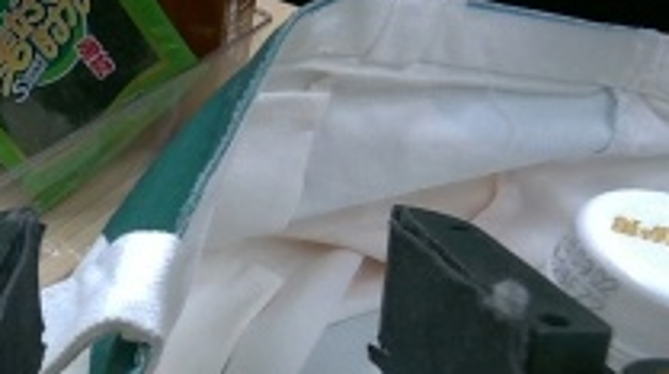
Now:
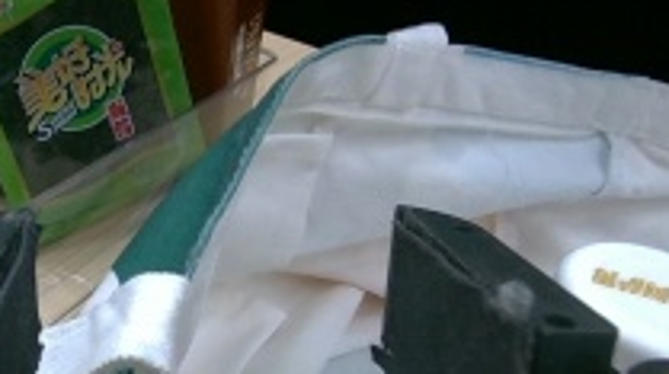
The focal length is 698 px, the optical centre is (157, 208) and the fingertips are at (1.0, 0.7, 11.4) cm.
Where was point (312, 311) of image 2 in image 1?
[310, 276]
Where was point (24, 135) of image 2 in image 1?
[0, 101]
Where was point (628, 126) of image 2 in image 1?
[635, 81]
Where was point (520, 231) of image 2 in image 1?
[522, 192]
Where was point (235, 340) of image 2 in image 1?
[231, 306]
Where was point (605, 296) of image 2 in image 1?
[626, 247]
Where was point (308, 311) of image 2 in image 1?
[306, 276]
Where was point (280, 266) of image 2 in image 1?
[276, 231]
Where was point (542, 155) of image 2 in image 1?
[546, 112]
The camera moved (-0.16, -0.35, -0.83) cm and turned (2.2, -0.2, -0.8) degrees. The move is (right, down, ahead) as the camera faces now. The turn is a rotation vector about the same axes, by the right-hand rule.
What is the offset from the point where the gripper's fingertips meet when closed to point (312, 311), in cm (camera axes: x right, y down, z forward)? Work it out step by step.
Match in image 1: (310, 276)
Lens distortion: small
Without the rotation = (310, 276) rotated by (-2.2, 0.2, 0.8) degrees = (312, 305)
Parallax in y = 305 - 311 = -6 px, too small to triangulate
Depth by eye ≈ 32.4 cm
Right of the camera = (x - centre x) × depth / focal length = (312 - 157) × 32.4 / 698 = 7.2 cm
Down from the camera = (y - centre y) × depth / focal length = (311 - 208) × 32.4 / 698 = 4.8 cm
From the fingertips = (right, down, depth) - fingertips = (7.2, 4.8, 32.4) - (1.0, 0.7, 11.4) = (6.2, 4.1, 21.0) cm
Is that point where the fingertips would close? no
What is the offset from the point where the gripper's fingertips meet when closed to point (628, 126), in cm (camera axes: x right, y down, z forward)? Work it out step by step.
Match in image 1: (635, 81)
Lens distortion: small
Without the rotation = (635, 81) rotated by (-2.2, 0.2, 0.8) degrees = (637, 115)
Parallax in y = 115 - 126 = -11 px
Pixels from centre = 115 - 208 = -93 px
Depth = (focal length × move down - pixels from centre × move ahead) / parallax = (698 × (-0.35) - (-93) × (-0.83)) / (-11) = (-244.3 - 77.19) / (-11) = -321.49 / (-11) = 29.2 cm
Right of the camera ≈ 19.9 cm
Down from the camera ≈ -3.5 cm
From the fingertips = (right, down, depth) - fingertips = (19.9, -3.5, 29.2) - (1.0, 0.7, 11.4) = (18.9, -4.2, 17.8) cm
Is that point where the fingertips would close? no
